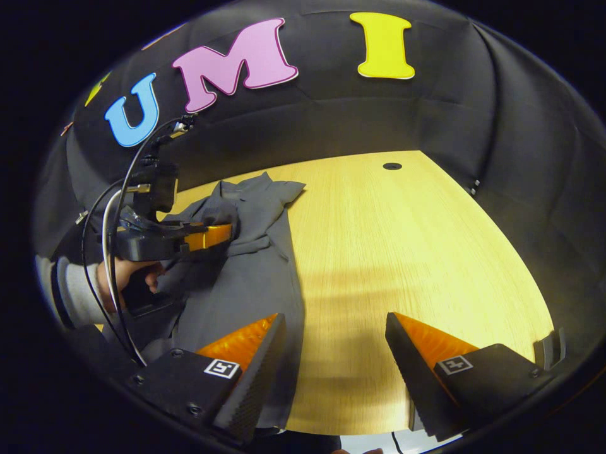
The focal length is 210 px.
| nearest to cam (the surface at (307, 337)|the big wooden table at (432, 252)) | The surface at (307, 337) |
